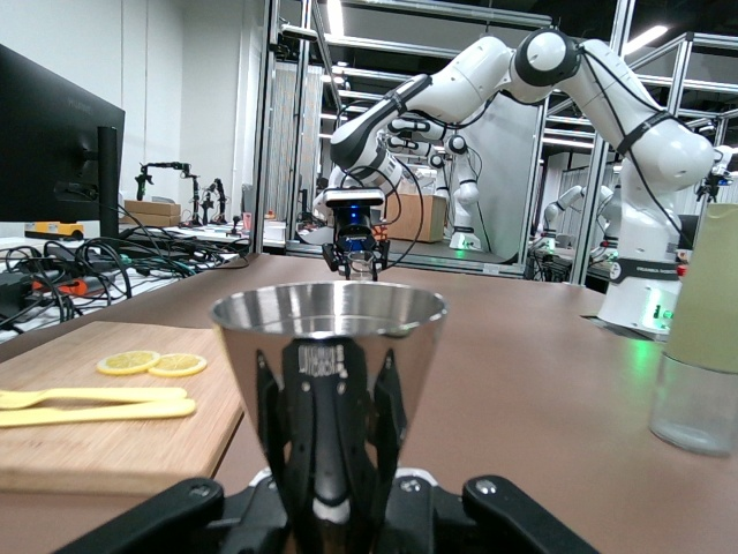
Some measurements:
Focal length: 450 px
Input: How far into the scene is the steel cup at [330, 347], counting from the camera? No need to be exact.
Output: 7 centimetres.
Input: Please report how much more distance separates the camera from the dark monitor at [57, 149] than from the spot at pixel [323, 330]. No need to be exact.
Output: 84 centimetres.
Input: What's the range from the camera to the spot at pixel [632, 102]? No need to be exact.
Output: 76 centimetres.
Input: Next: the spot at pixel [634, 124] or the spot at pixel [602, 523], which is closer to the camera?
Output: The spot at pixel [602, 523].
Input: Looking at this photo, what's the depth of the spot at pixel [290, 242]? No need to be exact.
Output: 217 centimetres.
